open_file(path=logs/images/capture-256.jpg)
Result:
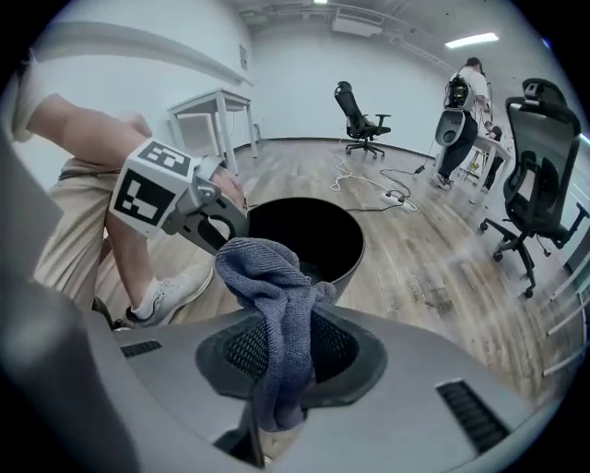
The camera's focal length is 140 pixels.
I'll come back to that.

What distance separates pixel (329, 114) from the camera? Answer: 2.62 m
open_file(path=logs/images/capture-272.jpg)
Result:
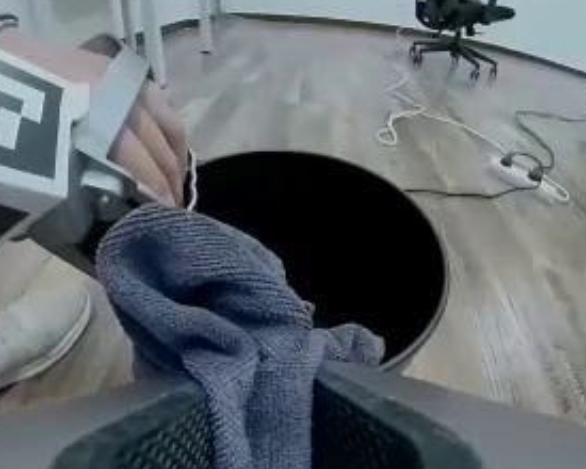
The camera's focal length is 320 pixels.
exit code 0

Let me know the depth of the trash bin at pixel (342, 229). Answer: 0.31 m
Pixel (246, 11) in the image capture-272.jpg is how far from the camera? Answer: 3.09 m
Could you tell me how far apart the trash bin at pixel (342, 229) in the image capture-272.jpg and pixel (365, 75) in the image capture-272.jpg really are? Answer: 1.50 m
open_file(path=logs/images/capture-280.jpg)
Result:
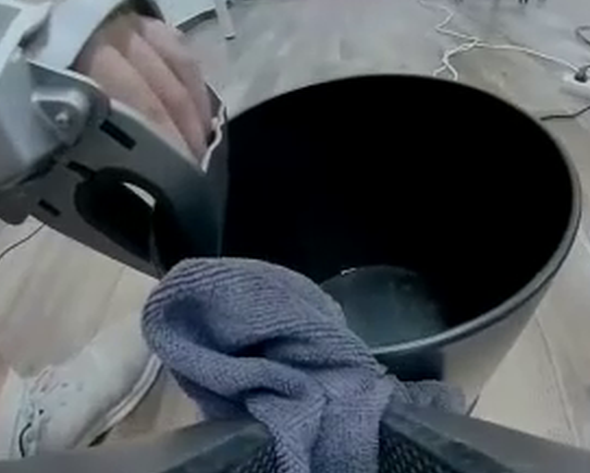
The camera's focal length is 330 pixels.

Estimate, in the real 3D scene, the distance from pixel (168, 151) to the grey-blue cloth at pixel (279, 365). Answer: 0.10 m
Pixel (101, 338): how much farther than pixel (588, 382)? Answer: 0.14 m
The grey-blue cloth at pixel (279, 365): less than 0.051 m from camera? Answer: no
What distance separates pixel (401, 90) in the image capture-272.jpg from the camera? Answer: 1.39 m
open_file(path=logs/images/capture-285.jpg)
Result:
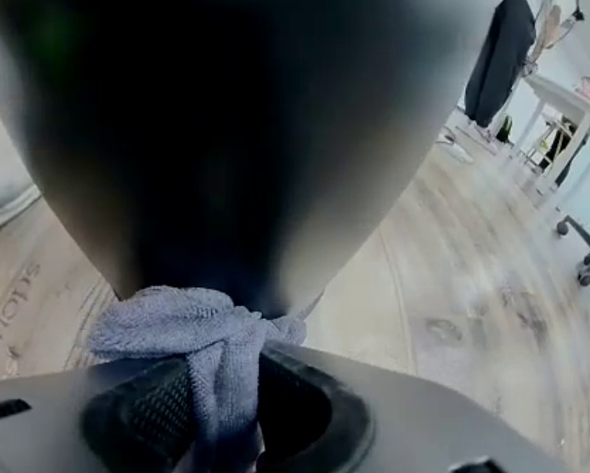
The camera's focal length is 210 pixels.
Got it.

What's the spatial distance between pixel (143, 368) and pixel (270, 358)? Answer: 0.05 m
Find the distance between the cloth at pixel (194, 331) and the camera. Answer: 0.08 m
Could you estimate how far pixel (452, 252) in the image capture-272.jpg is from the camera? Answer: 0.59 m
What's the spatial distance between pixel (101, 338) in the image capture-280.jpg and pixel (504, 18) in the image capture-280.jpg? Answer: 1.82 m
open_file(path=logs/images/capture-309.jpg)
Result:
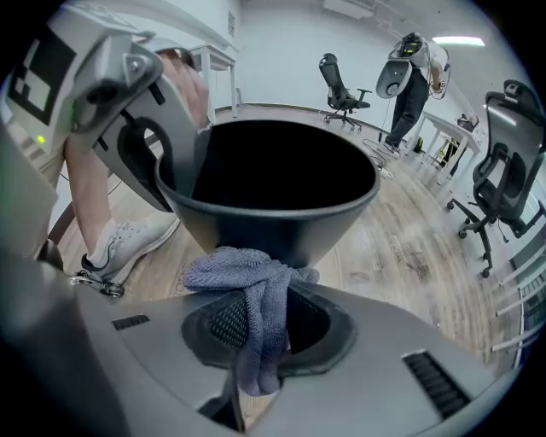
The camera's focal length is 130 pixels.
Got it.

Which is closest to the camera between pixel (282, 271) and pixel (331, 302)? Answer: pixel (331, 302)
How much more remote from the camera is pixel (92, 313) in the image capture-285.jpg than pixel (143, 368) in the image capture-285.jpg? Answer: 0.06 m
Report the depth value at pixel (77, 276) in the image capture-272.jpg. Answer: 0.47 m
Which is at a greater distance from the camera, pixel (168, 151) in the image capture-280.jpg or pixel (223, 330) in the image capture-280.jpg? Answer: pixel (168, 151) in the image capture-280.jpg
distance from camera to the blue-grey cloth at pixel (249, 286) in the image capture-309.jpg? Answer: 0.08 m
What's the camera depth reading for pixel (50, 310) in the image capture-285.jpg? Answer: 0.10 m
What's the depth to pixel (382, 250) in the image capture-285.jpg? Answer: 0.26 m
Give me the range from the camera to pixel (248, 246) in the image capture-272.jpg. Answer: 0.10 m
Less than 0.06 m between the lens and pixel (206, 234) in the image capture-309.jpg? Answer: no
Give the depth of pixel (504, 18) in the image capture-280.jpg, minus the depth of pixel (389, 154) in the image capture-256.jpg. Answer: -0.98 m
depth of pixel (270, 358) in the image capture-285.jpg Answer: 0.09 m
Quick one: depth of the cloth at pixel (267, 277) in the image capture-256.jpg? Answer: 0.09 m
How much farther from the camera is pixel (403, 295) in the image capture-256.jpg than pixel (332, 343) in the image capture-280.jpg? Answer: 0.27 m
